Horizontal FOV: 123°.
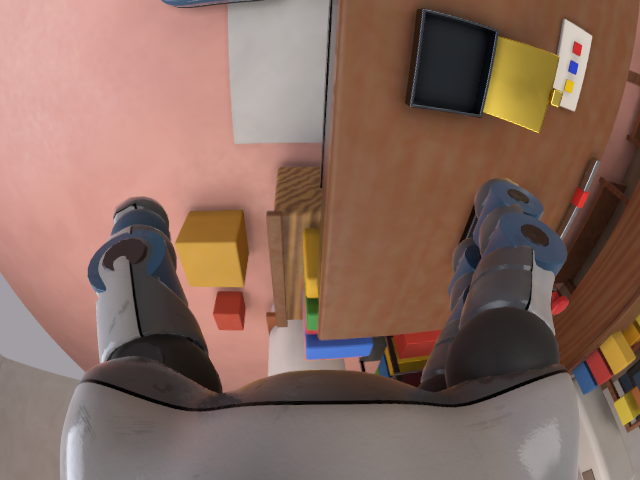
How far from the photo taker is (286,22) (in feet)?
2.877

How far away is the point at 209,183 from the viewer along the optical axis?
1281mm

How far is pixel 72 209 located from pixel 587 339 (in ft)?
9.949

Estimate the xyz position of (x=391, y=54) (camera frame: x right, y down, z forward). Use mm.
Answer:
(91, -236, 322)

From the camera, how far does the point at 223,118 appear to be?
43.32 inches

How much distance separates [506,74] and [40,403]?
505.0cm

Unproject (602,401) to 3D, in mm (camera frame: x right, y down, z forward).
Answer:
(1984, 1134, 1196)

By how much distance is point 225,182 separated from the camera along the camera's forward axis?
1287 millimetres

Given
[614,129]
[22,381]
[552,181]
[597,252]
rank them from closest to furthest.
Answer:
[552,181] → [614,129] → [597,252] → [22,381]

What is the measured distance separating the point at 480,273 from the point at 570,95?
1.755 feet

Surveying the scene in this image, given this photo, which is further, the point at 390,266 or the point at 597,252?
the point at 597,252

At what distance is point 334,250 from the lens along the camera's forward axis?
524mm

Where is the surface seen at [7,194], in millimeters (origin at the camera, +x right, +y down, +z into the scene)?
(-1948, -284, 1112)

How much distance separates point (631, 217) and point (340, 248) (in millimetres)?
1586

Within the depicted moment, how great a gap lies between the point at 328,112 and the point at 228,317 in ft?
4.623

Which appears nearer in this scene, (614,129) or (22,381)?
(614,129)

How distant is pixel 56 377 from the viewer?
265.2 cm

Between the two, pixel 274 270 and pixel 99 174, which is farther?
pixel 99 174

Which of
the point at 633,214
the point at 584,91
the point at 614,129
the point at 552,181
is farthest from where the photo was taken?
the point at 614,129

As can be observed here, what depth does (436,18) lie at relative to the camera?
28.5 cm

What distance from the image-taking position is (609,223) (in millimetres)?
1573

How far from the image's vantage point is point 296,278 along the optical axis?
3.824ft

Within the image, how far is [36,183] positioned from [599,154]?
7.548 feet
